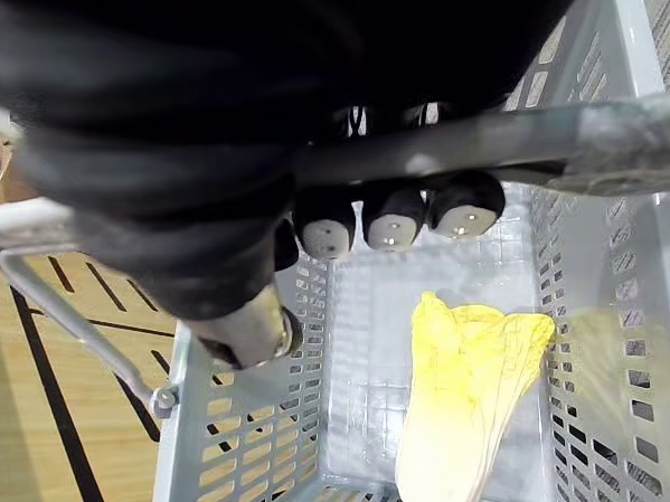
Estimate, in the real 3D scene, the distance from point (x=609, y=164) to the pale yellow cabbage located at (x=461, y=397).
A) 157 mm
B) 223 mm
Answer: B
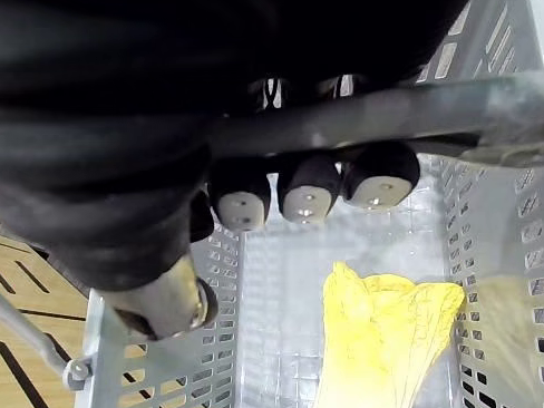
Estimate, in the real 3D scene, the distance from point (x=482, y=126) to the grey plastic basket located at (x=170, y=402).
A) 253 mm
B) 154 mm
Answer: A
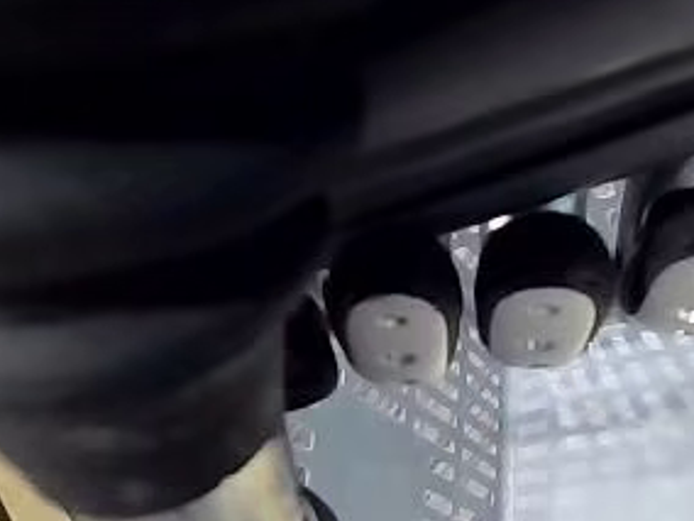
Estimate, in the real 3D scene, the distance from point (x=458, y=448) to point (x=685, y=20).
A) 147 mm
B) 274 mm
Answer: B
